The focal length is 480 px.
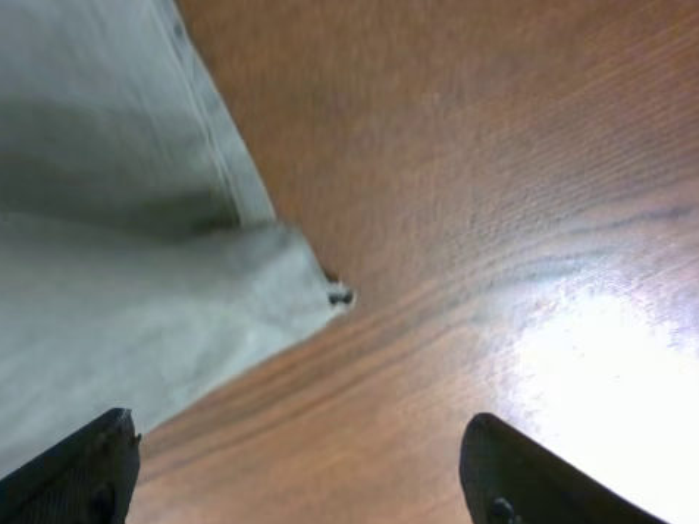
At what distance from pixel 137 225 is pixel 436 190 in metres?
0.12

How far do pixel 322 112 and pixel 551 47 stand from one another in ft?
0.31

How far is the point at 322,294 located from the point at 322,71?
9.0 cm

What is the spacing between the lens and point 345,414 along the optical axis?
0.693 ft

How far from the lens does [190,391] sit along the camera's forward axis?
0.655 feet

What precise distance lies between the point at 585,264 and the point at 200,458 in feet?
0.62

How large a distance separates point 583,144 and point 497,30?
5.9cm

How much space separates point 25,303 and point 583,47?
9.60 inches

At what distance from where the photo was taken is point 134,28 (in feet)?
0.57

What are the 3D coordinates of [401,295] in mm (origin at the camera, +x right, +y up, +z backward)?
(21, -14, -206)

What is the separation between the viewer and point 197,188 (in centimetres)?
18.4

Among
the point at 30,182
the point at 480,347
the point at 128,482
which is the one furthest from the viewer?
the point at 480,347

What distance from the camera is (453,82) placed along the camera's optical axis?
19.5 centimetres

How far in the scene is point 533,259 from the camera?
0.21m

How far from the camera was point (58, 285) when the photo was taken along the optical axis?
0.17 meters

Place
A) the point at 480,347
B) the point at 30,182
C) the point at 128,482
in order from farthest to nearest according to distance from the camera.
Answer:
the point at 480,347
the point at 30,182
the point at 128,482

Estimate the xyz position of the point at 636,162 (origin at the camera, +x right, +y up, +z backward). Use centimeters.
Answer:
(11.8, 4.2, -21.0)

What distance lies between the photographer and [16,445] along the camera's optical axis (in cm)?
18.6

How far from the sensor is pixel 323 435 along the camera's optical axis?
0.21 m

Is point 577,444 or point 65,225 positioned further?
point 577,444

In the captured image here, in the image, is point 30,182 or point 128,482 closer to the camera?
point 128,482

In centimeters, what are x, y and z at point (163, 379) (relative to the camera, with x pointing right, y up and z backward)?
(-7.8, -4.9, -19.3)
